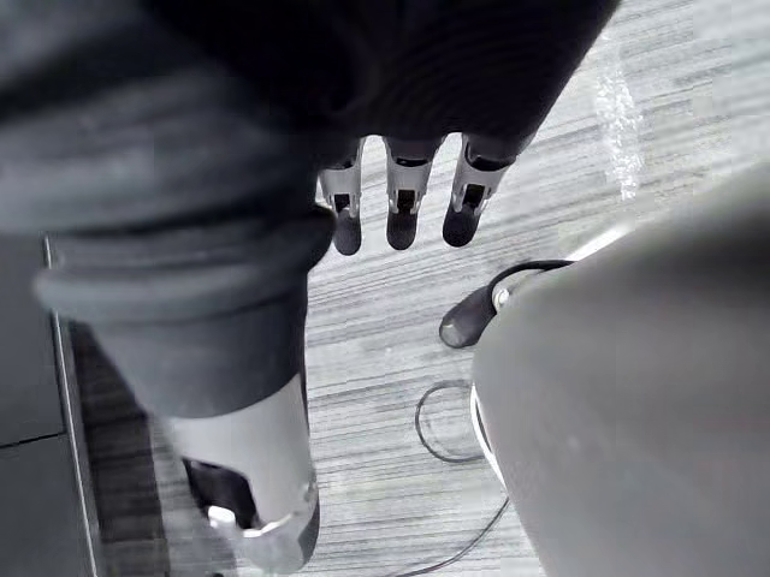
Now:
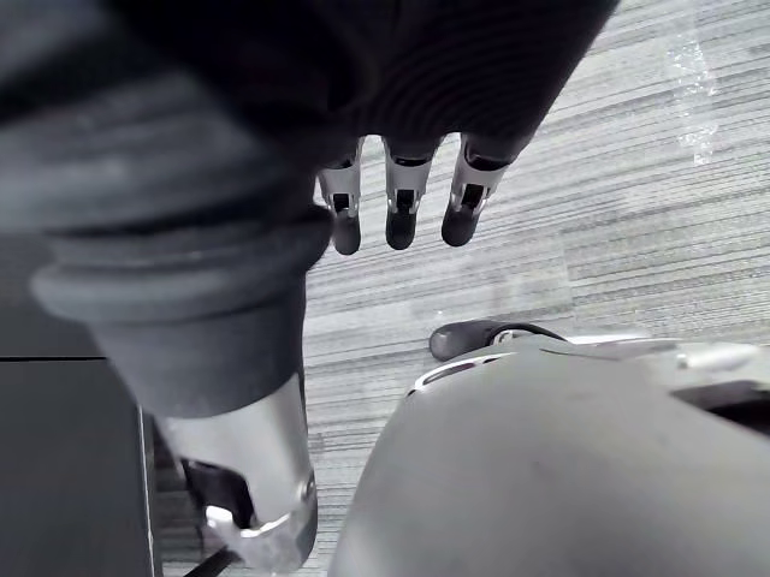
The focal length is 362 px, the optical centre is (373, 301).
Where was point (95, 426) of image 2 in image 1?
[36, 505]
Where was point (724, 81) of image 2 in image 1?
[649, 113]
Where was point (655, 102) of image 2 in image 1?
[583, 137]
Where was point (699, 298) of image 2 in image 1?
hidden
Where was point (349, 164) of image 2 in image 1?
on the gripper
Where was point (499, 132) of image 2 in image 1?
on the gripper
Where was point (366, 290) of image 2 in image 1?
[317, 328]
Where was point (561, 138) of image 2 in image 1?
hidden
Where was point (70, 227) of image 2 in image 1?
on the gripper
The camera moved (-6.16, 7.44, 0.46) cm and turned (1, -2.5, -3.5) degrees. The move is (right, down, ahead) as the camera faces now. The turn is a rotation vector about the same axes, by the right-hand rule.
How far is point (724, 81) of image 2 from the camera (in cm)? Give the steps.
In image 1: (649, 113)
Lens distortion: too large to triangulate
Estimated depth: about 49.1 cm
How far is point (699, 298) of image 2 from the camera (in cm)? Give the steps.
In image 1: hidden, so can't triangulate
Estimated depth: about 47.7 cm
